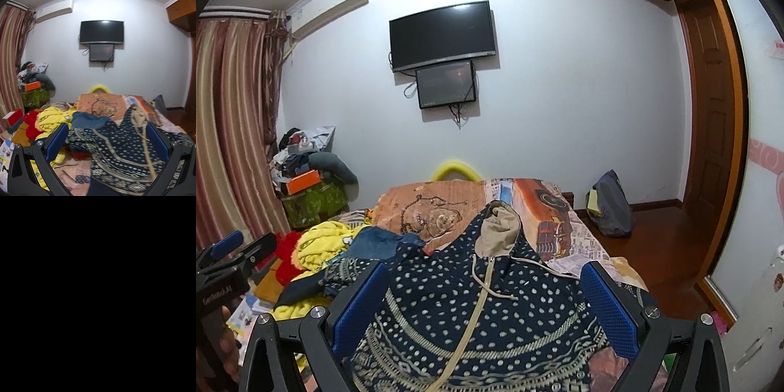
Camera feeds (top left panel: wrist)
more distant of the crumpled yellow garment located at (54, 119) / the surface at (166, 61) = surface at (166, 61)
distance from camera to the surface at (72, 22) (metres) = 1.23
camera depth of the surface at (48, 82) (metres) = 1.47
